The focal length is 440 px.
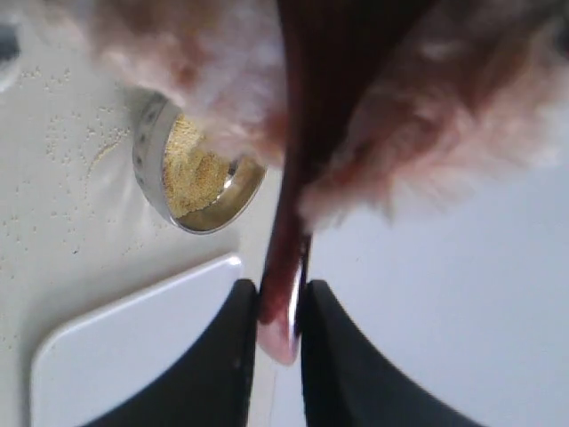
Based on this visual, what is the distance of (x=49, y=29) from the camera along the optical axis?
0.284 meters

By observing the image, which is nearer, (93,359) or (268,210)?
(93,359)

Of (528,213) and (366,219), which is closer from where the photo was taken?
(528,213)

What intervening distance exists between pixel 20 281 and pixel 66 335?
73 mm

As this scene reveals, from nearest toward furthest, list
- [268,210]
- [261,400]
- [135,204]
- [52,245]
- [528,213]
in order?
[52,245] → [135,204] → [528,213] → [268,210] → [261,400]

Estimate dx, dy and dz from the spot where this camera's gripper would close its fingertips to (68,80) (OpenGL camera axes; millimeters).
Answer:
(-147, 111, -186)

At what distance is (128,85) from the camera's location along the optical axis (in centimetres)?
34.5

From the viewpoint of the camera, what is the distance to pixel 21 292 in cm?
32.6

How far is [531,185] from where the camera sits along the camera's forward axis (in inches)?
18.22

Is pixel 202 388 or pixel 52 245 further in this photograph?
pixel 52 245

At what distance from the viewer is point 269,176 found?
562 mm

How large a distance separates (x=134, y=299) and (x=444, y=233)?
1.178 ft

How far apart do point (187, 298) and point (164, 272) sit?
2.30 inches

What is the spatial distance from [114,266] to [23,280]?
0.079 meters

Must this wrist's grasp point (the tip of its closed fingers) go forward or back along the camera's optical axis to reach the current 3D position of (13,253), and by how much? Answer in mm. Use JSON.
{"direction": "forward", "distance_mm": 193}

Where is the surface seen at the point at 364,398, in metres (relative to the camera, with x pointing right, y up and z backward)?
(0.012, -0.031, -0.067)

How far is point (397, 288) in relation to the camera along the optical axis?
0.592 m

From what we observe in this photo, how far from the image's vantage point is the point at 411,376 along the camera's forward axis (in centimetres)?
61.1

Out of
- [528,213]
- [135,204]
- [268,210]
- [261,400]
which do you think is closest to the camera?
[135,204]

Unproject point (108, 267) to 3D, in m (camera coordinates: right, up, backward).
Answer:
(-0.152, -0.064, -0.387)

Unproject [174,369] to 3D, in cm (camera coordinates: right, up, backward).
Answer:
(-1.8, -3.0, -7.5)

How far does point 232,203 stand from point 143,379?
0.734 ft

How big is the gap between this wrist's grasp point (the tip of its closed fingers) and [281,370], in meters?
0.717

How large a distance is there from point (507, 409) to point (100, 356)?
473 millimetres

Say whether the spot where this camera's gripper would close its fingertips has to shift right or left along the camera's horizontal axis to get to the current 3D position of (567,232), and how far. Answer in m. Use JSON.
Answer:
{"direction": "right", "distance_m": 0.292}

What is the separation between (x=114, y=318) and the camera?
1.346 ft

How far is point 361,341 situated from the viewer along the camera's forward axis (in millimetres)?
87
